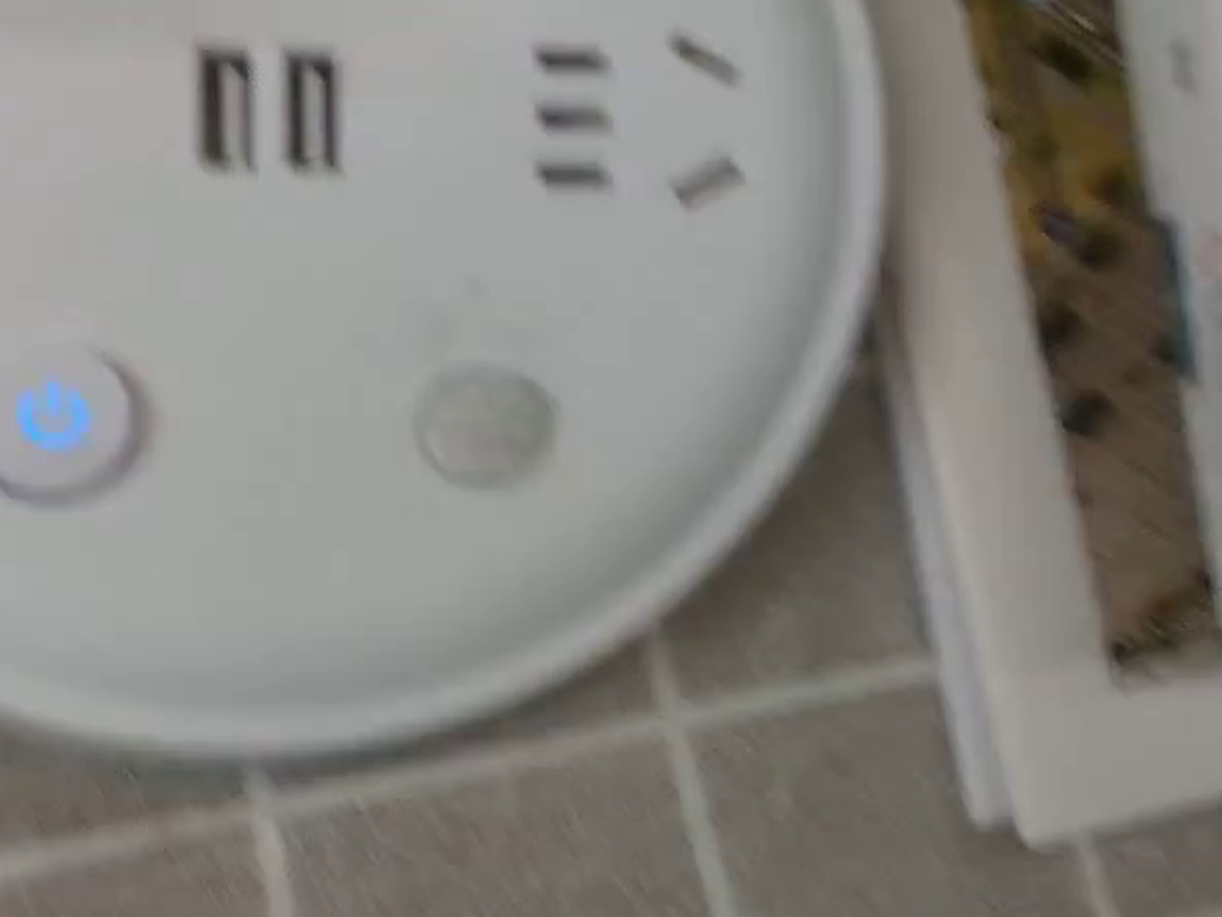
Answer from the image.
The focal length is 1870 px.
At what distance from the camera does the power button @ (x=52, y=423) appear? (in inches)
7.0

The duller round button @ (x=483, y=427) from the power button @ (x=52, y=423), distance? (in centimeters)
4.2

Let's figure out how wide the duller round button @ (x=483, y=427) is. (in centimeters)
1.4

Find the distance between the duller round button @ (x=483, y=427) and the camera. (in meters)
0.188

